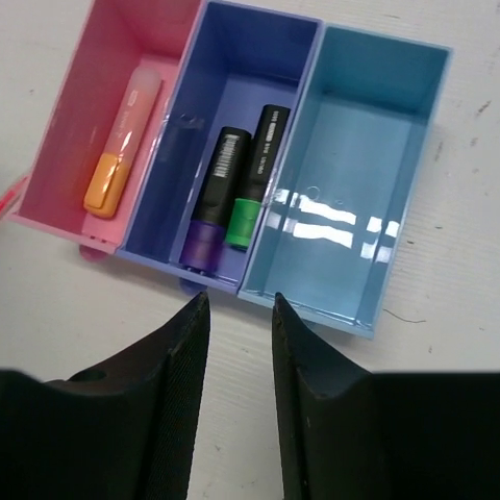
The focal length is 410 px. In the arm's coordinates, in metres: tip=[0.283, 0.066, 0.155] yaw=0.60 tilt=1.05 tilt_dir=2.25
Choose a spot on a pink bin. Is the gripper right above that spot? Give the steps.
Pink bin: at (126, 33)
Spot straight below the gripper: (263, 307)
Offset right in the picture ≈ -0.106 m
Offset up in the picture ≈ 0.200 m
Picture right, in the arm's axes = (cos(yaw), sin(yaw)) = (cos(0.60), sin(0.60)) = (0.825, 0.565)
Picture up, in the arm's axes = (-sin(yaw), cos(yaw)) = (-0.565, 0.825)
Move = offset right × picture right + offset up × picture up = -0.106 × (0.825, 0.565) + 0.200 × (-0.565, 0.825) = (-0.200, 0.105) m
Goal = tip + move = (0.283, 0.066) + (-0.200, 0.105) = (0.083, 0.171) m
Length of the move = √((-0.200)² + 0.105²) = 0.226 m
Lined up (within 0.02 m)? 0.226 ≥ 0.02, so no
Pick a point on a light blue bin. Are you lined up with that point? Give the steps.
Light blue bin: at (334, 214)
Spot straight below the gripper: (263, 307)
Offset right in the picture ≈ 0.042 m
Offset up in the picture ≈ 0.067 m
Picture right, in the arm's axes = (cos(yaw), sin(yaw)) = (cos(0.60), sin(0.60)) = (0.825, 0.565)
Picture up, in the arm's axes = (-sin(yaw), cos(yaw)) = (-0.565, 0.825)
Move = offset right × picture right + offset up × picture up = 0.042 × (0.825, 0.565) + 0.067 × (-0.565, 0.825) = (-0.003, 0.079) m
Goal = tip + move = (0.283, 0.066) + (-0.003, 0.079) = (0.280, 0.145) m
Length of the move = √((-0.003)² + 0.079²) = 0.079 m
Lined up (within 0.02 m)? 0.079 ≥ 0.02, so no
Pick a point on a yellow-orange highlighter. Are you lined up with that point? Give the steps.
Yellow-orange highlighter: at (113, 171)
Spot straight below the gripper: (263, 307)
Offset right in the picture ≈ -0.118 m
Offset up in the picture ≈ 0.100 m
Picture right, in the arm's axes = (cos(yaw), sin(yaw)) = (cos(0.60), sin(0.60)) = (0.825, 0.565)
Picture up, in the arm's axes = (-sin(yaw), cos(yaw)) = (-0.565, 0.825)
Move = offset right × picture right + offset up × picture up = -0.118 × (0.825, 0.565) + 0.100 × (-0.565, 0.825) = (-0.154, 0.016) m
Goal = tip + move = (0.283, 0.066) + (-0.154, 0.016) = (0.129, 0.082) m
Length of the move = √((-0.154)² + 0.016²) = 0.155 m
Lined up (within 0.02 m)? 0.155 ≥ 0.02, so no
